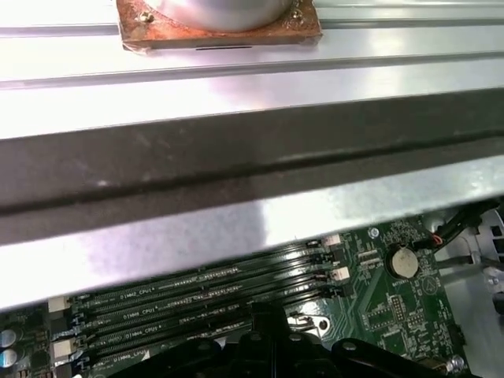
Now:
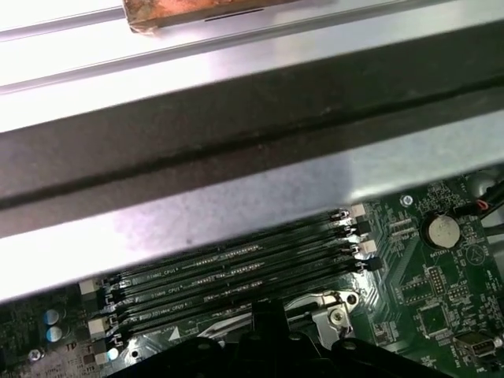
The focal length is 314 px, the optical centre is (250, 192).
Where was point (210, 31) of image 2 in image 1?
[200, 59]
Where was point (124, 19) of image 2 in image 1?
[118, 36]
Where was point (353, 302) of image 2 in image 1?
[325, 327]
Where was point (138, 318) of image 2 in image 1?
[108, 341]
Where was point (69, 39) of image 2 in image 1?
[56, 47]
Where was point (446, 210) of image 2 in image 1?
[406, 243]
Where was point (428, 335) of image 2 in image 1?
hidden
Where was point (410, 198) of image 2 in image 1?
[377, 230]
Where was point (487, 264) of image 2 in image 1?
[439, 294]
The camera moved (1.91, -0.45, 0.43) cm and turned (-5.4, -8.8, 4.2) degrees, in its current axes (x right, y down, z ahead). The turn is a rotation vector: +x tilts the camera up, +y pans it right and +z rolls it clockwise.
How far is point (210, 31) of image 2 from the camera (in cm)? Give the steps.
Same point in image 1: (200, 59)
Lens distortion: small
Corrected for the turn = (200, 59) rotated by (5.4, 8.8, -4.2) degrees = (237, 27)
Shift in x = 237 - 210 = 27 px
Pixels from centre = 237 - 250 = -13 px
Depth = (focal length * move right - pixels from centre * move ahead) / shift = (314 * 1.91 - (-13) * 0.43) / 27 = (599.74 - (-5.59)) / 27 = 605.33 / 27 = 22.4 cm
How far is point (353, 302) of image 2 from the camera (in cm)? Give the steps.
Same point in image 1: (325, 327)
Lens distortion: small
Corrected for the turn = (325, 327) rotated by (5.4, 8.8, -4.2) degrees = (384, 292)
Shift in x = 384 - 353 = 31 px
Pixels from centre = 384 - 250 = 134 px
Depth = (focal length * move right - pixels from centre * move ahead) / shift = (314 * 1.91 - 134 * 0.43) / 31 = (599.74 - 57.62) / 31 = 542.12 / 31 = 17.5 cm
